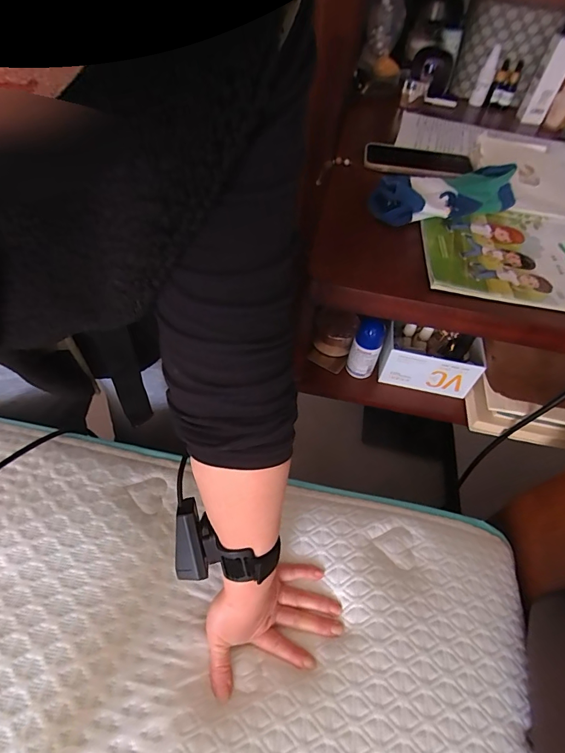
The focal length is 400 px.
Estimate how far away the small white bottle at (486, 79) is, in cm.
79.2
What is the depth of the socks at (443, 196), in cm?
52.7
